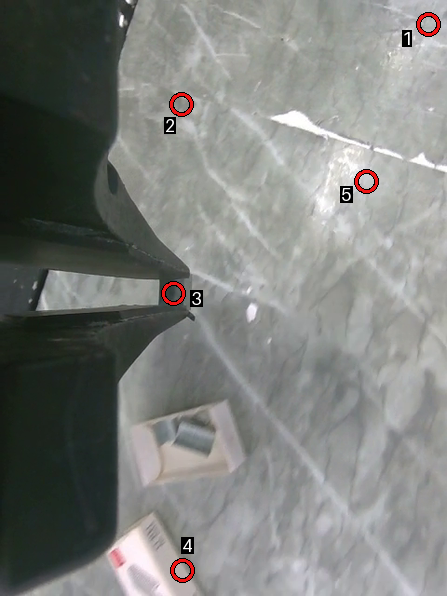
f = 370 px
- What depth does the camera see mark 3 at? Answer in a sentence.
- The image puts mark 3 at a depth of 151 millimetres.
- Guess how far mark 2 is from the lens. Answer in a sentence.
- The z-distance from the camera to mark 2 is 187 millimetres.
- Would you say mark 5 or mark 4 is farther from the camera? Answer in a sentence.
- Seen from the camera, of mark 5 and mark 4 the further one is mark 4.
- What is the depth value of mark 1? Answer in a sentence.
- From the viewpoint of this photo, mark 1 is 139 millimetres away.
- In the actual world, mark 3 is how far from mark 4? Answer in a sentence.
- The distance separating mark 3 and mark 4 is roughly 145 millimetres.
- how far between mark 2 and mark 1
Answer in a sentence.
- Measured in 3D, the distance from mark 2 to mark 1 is 111 millimetres.
